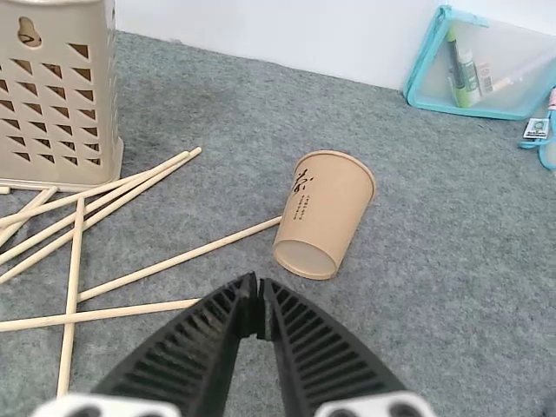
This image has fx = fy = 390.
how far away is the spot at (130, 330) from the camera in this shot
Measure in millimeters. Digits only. 264
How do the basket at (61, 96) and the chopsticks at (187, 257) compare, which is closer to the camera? basket
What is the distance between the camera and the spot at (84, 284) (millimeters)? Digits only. 274
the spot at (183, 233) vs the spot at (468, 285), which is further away spot at (468, 285)
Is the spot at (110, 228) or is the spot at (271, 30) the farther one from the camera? spot at (271, 30)
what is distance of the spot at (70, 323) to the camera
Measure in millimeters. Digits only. 253
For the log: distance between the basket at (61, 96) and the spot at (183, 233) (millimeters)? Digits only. 130
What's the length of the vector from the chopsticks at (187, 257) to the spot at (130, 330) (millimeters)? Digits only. 66
